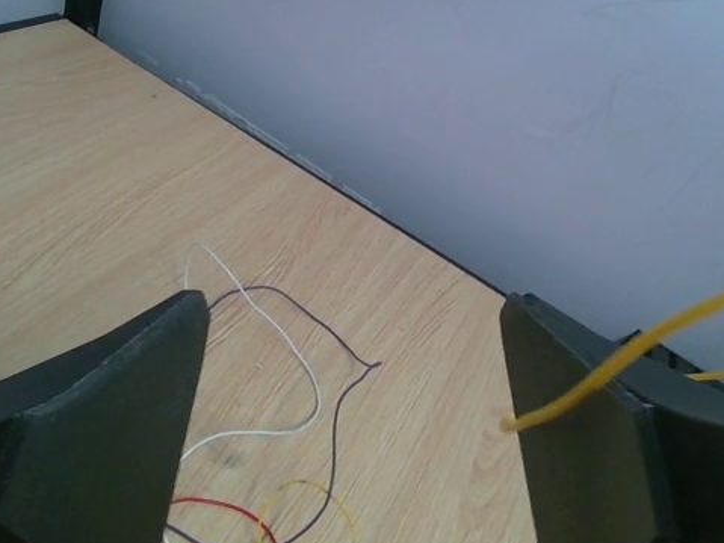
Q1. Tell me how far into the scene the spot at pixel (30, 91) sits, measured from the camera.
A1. About 51.5 centimetres.

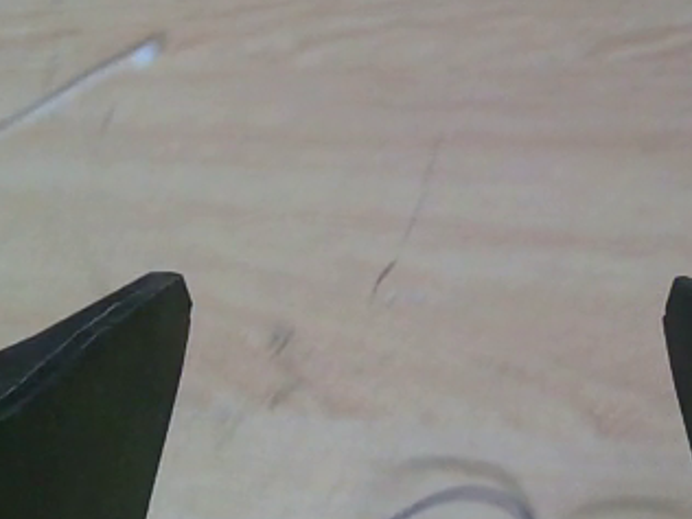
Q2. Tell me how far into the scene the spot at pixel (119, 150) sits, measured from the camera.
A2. About 32.2 centimetres.

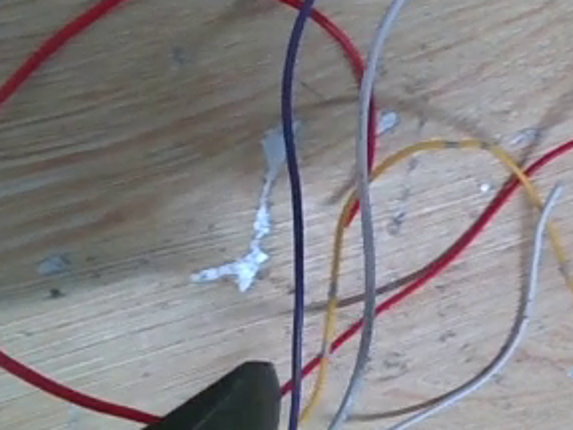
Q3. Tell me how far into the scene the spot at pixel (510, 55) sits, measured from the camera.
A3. About 18.0 centimetres.

